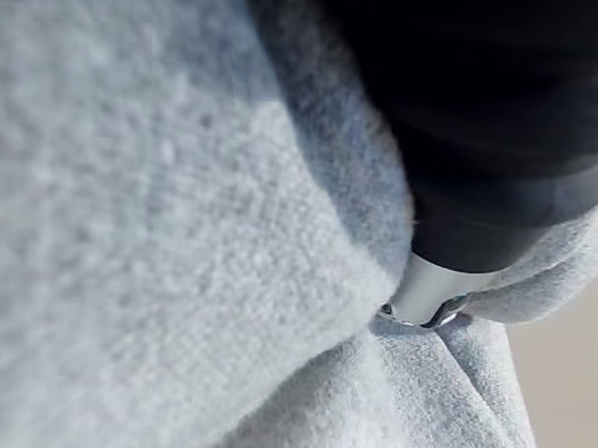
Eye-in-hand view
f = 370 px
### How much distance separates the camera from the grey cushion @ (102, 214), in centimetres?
Around 4.5 cm.

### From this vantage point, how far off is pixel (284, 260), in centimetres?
Estimated at 5.8 cm.

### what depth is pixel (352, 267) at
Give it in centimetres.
About 6.7 cm.

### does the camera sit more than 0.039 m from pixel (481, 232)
yes

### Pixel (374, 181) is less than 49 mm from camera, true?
no

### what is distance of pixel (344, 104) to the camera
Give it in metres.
It's 0.057 m away.

